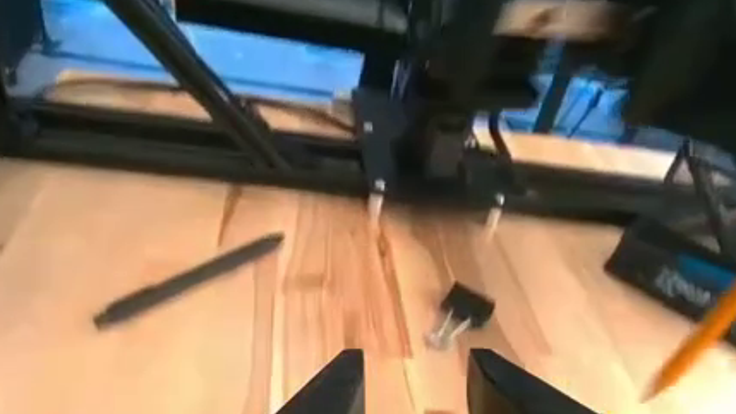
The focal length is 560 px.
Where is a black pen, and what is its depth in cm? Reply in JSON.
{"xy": [126, 308], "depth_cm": 32.7}
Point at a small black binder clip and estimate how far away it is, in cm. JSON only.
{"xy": [465, 306], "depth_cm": 38.2}
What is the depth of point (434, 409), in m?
0.321
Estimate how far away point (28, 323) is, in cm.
31.3
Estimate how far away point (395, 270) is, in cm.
41.3
